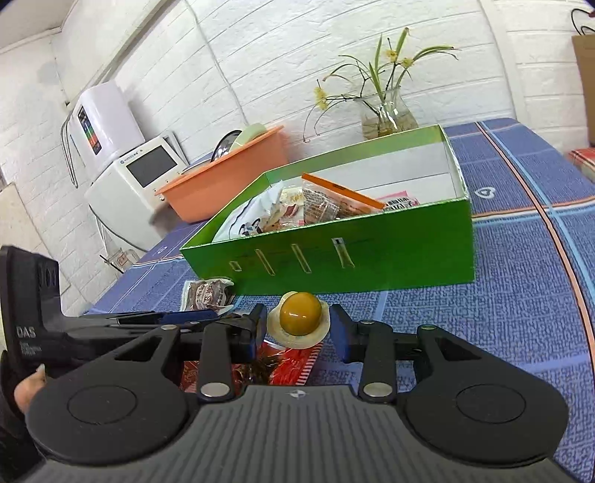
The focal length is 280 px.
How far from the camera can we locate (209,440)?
0.130 feet

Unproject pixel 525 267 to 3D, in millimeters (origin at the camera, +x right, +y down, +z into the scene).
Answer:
(168, 19, 156)

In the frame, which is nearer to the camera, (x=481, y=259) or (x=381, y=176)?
(x=481, y=259)

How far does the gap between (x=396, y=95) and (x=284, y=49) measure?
313mm

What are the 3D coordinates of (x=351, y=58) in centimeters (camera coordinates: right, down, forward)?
(11.6, -40.9, 51.4)

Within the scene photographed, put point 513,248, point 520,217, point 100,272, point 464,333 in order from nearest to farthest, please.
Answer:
point 464,333
point 513,248
point 520,217
point 100,272

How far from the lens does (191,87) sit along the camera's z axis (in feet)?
2.31

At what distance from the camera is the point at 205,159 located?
0.65 meters

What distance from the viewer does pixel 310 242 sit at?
0.674 feet

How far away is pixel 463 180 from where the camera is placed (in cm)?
15.8

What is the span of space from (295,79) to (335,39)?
145 millimetres

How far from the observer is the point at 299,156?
72.1cm

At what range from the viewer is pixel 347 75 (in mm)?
540

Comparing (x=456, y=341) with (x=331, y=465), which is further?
(x=456, y=341)

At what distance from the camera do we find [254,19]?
519mm

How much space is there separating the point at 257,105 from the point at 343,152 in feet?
1.40

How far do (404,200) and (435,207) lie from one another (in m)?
0.09

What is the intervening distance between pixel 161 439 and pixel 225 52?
31.74 inches

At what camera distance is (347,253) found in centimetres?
19.9

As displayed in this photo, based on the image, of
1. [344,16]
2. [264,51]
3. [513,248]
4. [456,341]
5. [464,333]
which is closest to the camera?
[456,341]

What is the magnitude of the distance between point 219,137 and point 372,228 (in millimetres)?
739

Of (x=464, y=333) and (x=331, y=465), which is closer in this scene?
(x=331, y=465)

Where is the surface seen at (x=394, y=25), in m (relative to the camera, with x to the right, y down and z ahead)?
(0.201, -0.459, 0.426)
